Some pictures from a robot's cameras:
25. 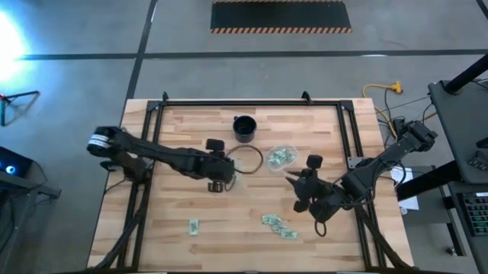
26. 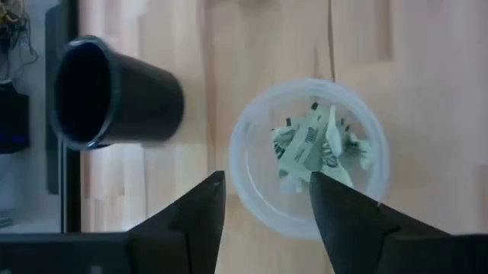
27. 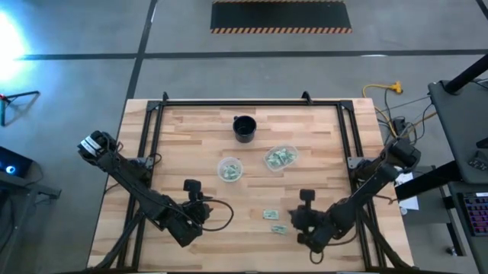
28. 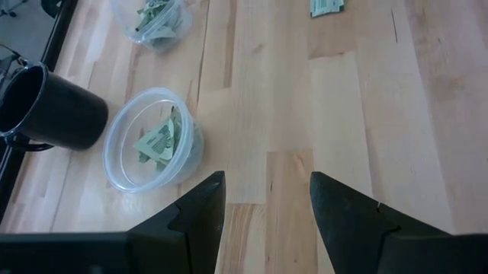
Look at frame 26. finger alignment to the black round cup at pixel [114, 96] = Left: 4.5 inches, then up: 0.8 inches.
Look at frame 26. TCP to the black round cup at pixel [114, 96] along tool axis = 3.9 inches.
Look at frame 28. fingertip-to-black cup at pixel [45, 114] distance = 12.1 inches.
